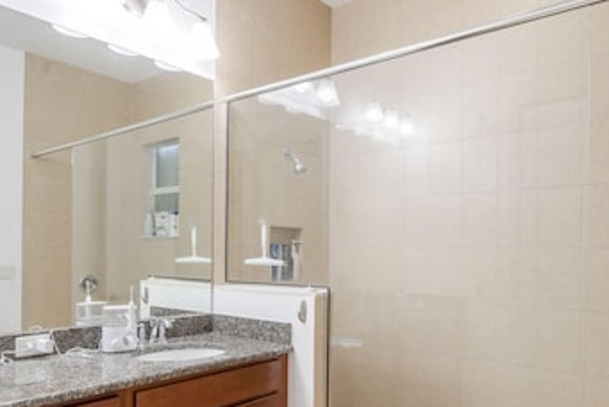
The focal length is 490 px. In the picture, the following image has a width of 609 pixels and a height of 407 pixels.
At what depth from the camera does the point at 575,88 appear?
2.00 meters

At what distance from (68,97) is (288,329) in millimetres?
1333

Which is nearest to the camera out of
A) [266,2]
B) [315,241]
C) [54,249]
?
[54,249]

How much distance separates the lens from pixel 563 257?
6.19 ft

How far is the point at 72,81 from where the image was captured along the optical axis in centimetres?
207

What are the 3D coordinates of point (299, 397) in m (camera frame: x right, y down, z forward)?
(-0.02, 0.85, 2.08)

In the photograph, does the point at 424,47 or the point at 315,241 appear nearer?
the point at 424,47

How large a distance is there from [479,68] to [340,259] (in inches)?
42.0

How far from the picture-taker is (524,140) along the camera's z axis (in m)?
2.10

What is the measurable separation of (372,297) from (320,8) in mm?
1935

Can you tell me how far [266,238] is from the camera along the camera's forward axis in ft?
8.26

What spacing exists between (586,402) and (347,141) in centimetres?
159

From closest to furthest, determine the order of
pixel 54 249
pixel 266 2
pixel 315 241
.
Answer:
pixel 54 249 → pixel 315 241 → pixel 266 2

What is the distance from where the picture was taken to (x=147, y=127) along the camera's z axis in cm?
234

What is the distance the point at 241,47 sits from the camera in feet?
8.94

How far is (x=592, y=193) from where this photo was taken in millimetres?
2089

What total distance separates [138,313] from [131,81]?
3.46 ft

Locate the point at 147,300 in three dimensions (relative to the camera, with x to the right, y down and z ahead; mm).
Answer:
(-741, 467, 2290)

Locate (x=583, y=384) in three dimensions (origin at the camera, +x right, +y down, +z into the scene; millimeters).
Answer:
(1164, 761, 1967)

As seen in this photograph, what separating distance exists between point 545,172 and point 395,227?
0.67 m

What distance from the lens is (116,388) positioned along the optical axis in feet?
4.84

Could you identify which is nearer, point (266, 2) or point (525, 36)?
point (525, 36)
